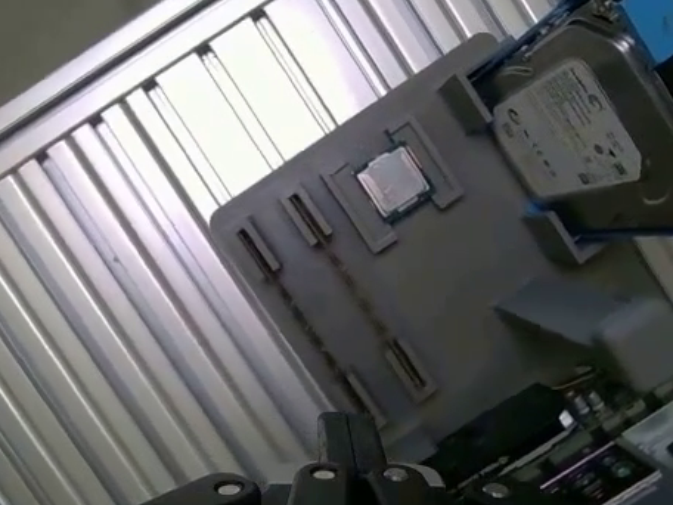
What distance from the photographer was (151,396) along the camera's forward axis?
1.170 ft

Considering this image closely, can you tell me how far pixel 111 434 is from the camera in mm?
356

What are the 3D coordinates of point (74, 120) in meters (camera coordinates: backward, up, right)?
(-0.347, 0.081, -0.160)

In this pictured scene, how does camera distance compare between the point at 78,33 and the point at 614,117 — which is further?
the point at 78,33

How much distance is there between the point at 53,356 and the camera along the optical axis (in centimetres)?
35.2

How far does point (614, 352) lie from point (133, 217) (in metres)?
0.269

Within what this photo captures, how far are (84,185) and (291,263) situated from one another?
0.446ft

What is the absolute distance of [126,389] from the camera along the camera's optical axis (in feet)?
1.166

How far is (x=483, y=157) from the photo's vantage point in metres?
0.357

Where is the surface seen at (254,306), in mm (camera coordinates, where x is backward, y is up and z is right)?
(-359, -33, -51)

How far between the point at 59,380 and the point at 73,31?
0.992 metres

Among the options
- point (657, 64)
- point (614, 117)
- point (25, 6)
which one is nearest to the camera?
point (657, 64)

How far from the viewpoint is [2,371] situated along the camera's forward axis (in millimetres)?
350

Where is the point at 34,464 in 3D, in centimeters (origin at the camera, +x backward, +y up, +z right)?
(-35.3, -13.3, -18.9)

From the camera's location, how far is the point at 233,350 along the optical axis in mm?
359

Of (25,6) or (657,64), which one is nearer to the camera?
(657,64)

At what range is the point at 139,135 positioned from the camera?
1.149ft

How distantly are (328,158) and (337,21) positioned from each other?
85mm

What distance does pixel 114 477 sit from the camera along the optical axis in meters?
0.356

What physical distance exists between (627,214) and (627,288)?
0.109 m

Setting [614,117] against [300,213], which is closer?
[614,117]

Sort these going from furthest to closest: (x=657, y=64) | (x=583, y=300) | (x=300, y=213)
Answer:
(x=300, y=213) → (x=583, y=300) → (x=657, y=64)

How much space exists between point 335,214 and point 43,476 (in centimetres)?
24.5
